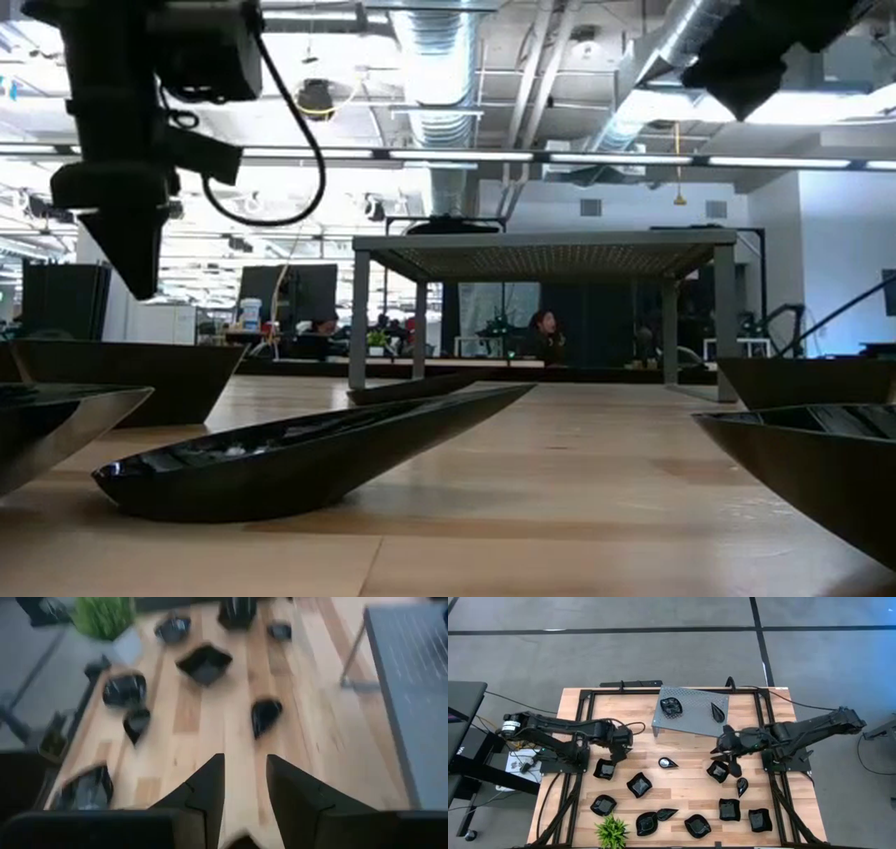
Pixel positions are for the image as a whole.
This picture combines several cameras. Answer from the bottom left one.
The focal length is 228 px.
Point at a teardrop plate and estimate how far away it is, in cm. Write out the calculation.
Pixel: (266, 714)
Opposite edges: (251, 708), (273, 723)
Size in pixels = sqrt((273 - 251)^2 + (723 - 708)^2) = 27 px
Real size ≈ 4.3 cm
Distance = focal length * real size / size in pixels = 228 * 4.3 / 27 = 36.3 cm
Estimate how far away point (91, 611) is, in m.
0.405
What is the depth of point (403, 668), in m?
0.221
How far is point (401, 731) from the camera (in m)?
0.185
